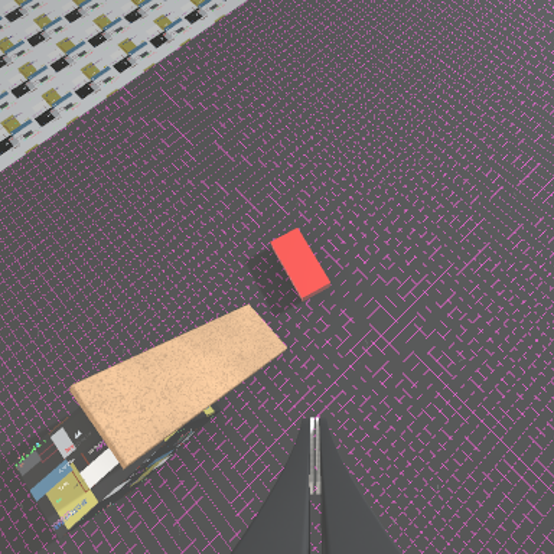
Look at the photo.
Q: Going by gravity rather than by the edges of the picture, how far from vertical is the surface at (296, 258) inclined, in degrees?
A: 90
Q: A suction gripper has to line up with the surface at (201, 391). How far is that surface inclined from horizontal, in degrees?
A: 49
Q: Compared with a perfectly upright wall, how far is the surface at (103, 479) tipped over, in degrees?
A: 90
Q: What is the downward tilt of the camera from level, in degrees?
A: 73
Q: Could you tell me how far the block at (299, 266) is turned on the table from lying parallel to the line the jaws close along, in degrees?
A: 61
